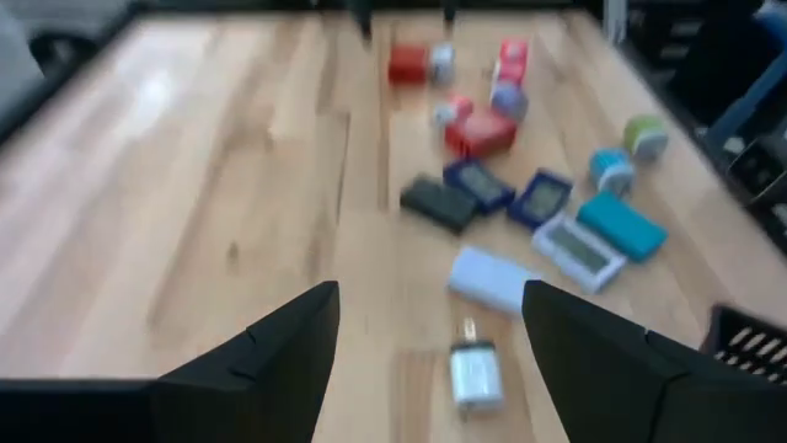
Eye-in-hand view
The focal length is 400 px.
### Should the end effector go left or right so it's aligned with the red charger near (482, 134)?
right

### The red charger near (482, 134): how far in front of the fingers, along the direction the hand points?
about 294 mm

